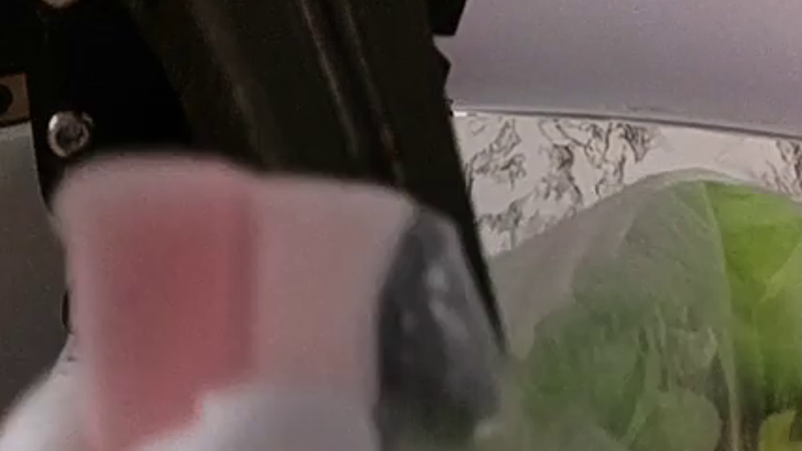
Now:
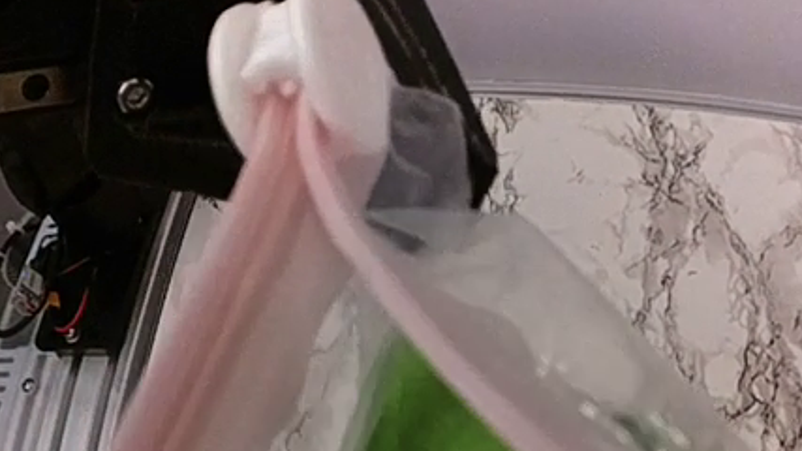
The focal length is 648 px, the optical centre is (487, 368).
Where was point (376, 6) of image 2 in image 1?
moved
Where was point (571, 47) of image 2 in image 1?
[712, 74]
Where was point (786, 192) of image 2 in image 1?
out of view
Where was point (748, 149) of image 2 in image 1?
out of view
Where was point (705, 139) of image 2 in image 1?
out of view
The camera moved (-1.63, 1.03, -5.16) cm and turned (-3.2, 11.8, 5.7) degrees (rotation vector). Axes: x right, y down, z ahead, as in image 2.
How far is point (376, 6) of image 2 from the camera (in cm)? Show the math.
In image 1: it moved, so can't triangulate
Depth by eye ≈ 7.1 cm
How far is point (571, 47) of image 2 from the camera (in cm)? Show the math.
In image 1: (712, 74)
Lens distortion: too large to triangulate
Depth by eye ≈ 52.4 cm
